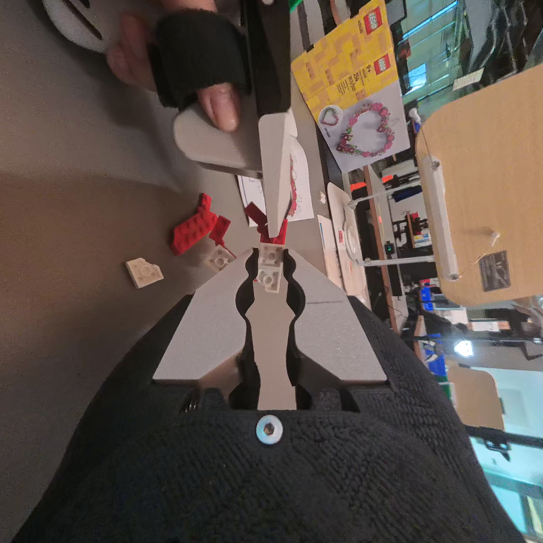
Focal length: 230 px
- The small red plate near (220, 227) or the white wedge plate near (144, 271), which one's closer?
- the white wedge plate
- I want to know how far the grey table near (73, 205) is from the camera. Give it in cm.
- 11.4 cm
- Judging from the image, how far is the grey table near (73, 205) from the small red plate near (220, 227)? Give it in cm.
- 7.8 cm
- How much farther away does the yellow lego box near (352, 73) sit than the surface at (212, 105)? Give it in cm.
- 25.3 cm
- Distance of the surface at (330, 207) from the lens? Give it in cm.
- 43.3 cm
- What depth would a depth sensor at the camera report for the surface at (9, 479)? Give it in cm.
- 8.6 cm
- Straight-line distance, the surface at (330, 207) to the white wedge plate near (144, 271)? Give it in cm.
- 37.2 cm
